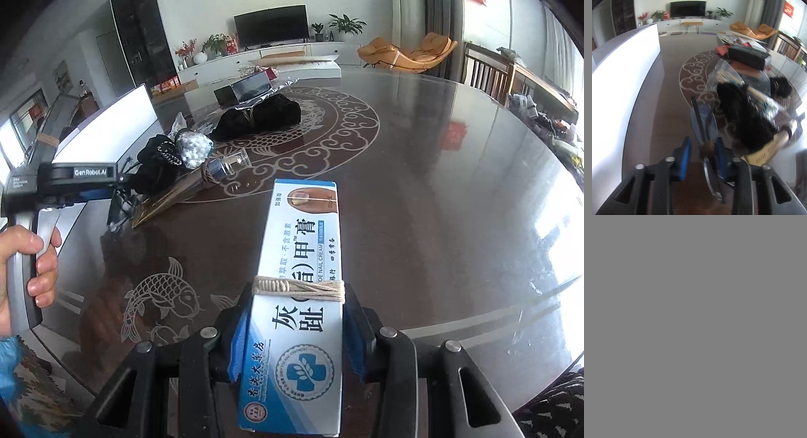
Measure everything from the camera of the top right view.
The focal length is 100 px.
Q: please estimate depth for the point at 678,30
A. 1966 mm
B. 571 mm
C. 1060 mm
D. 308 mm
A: A.
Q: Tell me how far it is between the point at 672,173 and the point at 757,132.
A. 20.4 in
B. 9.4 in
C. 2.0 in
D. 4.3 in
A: D.
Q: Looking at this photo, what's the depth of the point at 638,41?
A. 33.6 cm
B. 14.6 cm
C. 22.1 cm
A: B.
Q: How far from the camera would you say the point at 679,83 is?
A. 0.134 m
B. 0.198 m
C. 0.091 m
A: B.
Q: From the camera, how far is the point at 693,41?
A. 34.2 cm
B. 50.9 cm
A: A.
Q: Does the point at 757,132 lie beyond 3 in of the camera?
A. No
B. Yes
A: B.
